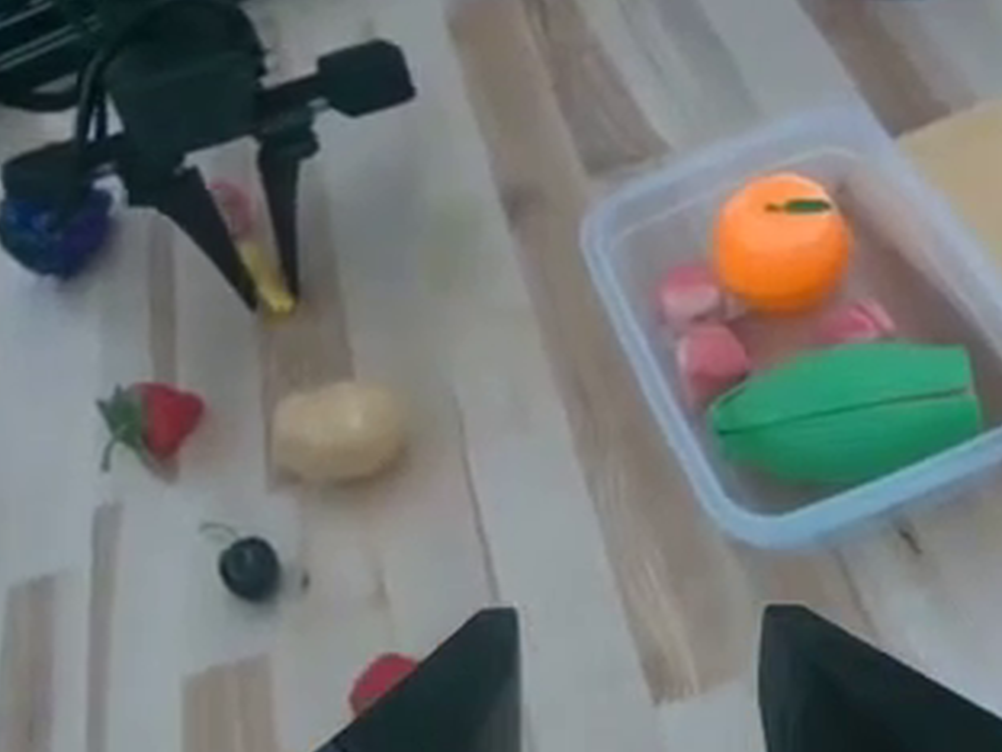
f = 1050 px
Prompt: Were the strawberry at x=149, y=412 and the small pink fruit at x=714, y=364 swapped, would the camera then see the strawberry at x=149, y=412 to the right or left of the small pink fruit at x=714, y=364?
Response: right

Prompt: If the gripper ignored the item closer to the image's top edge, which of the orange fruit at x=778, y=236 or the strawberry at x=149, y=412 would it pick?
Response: the strawberry

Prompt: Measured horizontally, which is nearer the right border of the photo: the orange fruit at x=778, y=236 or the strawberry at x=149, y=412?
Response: the orange fruit

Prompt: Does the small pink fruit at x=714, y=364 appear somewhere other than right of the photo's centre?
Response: no

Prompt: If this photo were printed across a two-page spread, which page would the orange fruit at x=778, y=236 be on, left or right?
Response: right

